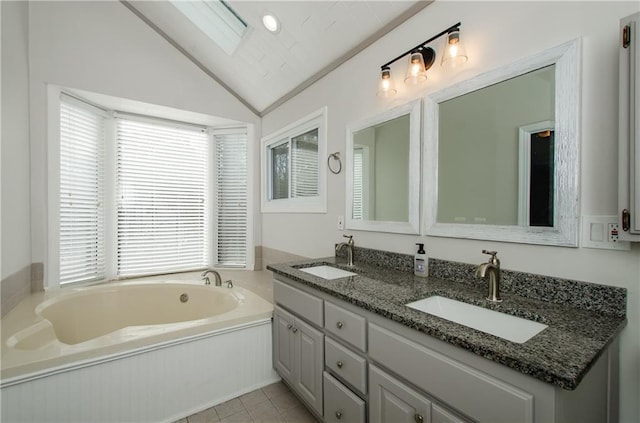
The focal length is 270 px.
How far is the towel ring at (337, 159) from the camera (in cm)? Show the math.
Endpoints: (336, 151), (335, 174)
Physical size ≈ 18.4 cm
Size in the image = √((336 − 335)² + (174 − 151)²) = 23 px
Depth = focal length × physical size / size in the image = 270 × 18.4 / 23 = 216.0 cm
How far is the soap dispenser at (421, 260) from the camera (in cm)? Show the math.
Endpoints: (421, 242), (421, 276)
Physical size ≈ 18.5 cm
Size in the image = 276 − 242 = 34 px
Depth = focal length × physical size / size in the image = 270 × 18.5 / 34 = 146.9 cm
